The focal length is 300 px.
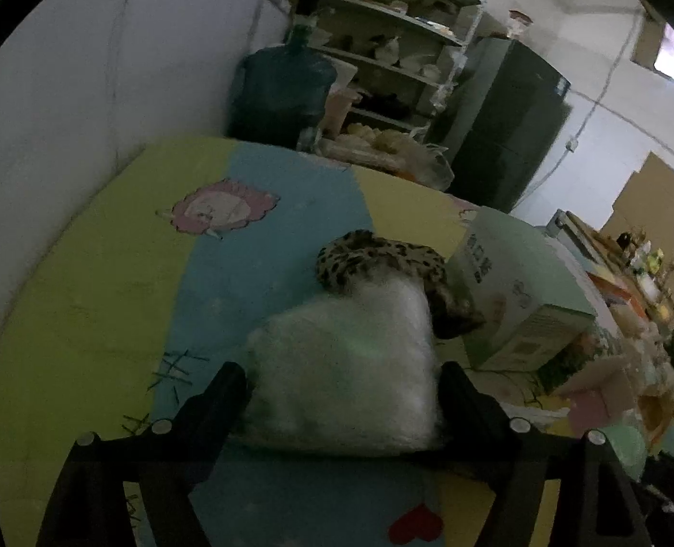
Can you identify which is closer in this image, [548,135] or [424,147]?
[424,147]

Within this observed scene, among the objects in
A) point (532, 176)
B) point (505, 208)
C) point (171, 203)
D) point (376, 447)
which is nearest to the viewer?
point (376, 447)

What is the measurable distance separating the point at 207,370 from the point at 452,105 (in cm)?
221.3

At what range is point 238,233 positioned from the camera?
191 mm

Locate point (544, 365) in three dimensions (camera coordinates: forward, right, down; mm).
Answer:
(167, 151, 66)

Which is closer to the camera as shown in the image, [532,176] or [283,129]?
[283,129]

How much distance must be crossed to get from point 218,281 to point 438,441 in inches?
5.38

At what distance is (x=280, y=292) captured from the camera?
16.6 cm

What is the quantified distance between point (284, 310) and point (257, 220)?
0.082m

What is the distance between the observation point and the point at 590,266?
413 millimetres

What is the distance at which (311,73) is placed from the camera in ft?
2.162

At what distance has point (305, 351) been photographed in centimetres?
10.9

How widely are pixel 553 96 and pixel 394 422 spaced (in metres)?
2.198

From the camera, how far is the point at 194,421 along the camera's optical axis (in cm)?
6.9

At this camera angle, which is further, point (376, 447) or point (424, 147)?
point (424, 147)

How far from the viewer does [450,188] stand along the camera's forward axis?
72.86 inches

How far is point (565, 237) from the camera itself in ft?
3.420

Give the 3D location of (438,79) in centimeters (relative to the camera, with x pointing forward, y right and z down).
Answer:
(148.9, 63.3, -124.0)

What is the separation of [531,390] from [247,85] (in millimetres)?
868

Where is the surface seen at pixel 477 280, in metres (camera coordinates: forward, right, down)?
(0.173, 0.090, 0.004)

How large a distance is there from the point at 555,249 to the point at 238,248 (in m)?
0.250

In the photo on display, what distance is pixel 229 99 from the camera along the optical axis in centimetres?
63.4

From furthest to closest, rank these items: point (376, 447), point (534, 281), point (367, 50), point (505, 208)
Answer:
point (505, 208) → point (367, 50) → point (534, 281) → point (376, 447)
